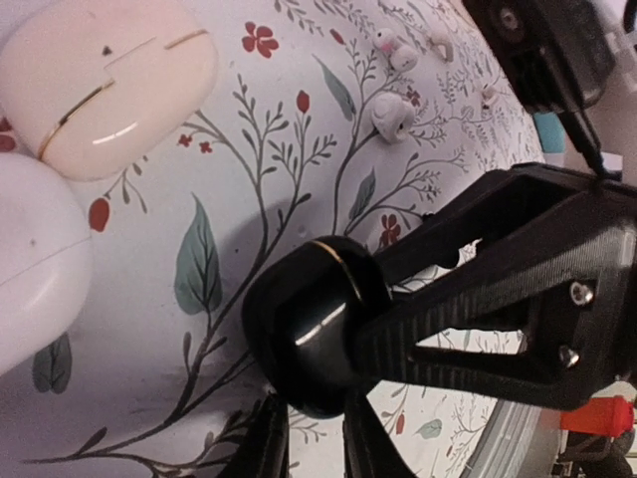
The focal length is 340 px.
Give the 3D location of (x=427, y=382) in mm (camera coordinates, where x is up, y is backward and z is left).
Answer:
(-43, -89, -33)

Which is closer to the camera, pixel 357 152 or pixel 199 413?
pixel 199 413

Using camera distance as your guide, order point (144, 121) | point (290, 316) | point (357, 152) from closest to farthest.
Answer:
1. point (144, 121)
2. point (290, 316)
3. point (357, 152)

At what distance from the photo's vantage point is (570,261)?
6.7cm

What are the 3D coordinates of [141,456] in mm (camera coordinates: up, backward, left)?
(-58, -68, 46)

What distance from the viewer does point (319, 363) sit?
8.6 centimetres

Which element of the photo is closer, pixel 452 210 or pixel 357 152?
pixel 452 210

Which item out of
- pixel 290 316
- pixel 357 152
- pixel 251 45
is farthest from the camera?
pixel 357 152

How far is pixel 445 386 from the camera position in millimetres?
89

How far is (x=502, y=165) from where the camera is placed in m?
0.284

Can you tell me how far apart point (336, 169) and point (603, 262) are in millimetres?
97

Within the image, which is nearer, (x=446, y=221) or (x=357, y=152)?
(x=446, y=221)

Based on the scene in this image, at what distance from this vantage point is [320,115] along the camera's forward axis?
0.127 metres

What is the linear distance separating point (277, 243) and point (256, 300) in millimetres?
25

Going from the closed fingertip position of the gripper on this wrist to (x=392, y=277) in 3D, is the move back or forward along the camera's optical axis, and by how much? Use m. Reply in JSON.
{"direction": "forward", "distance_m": 0.022}

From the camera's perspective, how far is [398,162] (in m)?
0.159

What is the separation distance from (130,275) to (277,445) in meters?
0.057

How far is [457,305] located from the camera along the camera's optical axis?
3.14 inches

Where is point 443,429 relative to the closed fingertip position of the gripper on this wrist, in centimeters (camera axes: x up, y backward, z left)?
(-6.2, -7.3, -7.4)

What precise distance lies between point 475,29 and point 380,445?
1.398 feet

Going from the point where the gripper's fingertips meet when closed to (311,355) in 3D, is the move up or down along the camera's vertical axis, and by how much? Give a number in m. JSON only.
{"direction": "up", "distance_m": 0.021}

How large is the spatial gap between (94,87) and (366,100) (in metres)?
0.122

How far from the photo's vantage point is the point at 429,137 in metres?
0.186

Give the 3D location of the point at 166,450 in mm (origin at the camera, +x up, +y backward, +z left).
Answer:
(-58, -73, 40)

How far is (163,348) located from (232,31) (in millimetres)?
104

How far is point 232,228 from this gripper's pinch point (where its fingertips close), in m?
0.059

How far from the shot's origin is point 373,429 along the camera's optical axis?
0.233 feet
